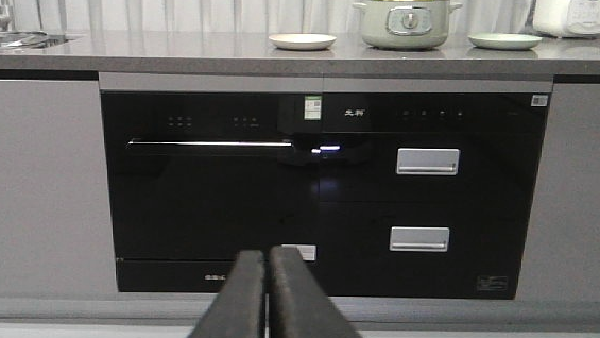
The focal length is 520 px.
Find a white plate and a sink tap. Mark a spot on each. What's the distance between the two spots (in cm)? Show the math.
White plate: at (292, 41), depth: about 144.9 cm
Sink tap: at (2, 17), depth: about 178.5 cm
Gap across the image: about 97.3 cm
Depth gap = 178.5 - 144.9 = 33.6 cm
Straight-line distance = sqrt(gap across the image^2 + depth gap^2) = sqrt(97.3^2 + 33.6^2) = 102.9 cm
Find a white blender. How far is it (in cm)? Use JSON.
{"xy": [576, 1], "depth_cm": 166.3}
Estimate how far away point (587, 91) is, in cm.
134.6
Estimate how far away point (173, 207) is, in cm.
148.3
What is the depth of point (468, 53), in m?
1.41
